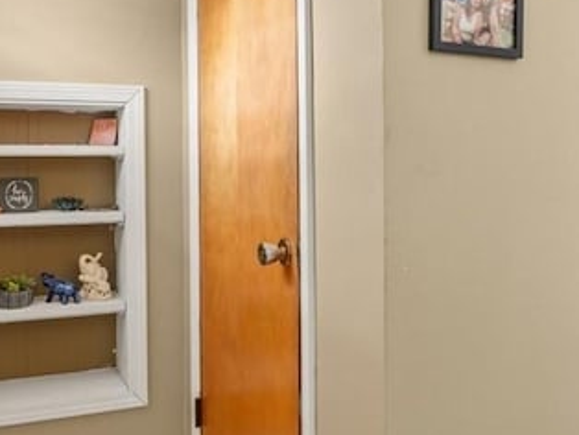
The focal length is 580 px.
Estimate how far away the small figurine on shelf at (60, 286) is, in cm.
206.2
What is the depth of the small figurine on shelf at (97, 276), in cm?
212.5
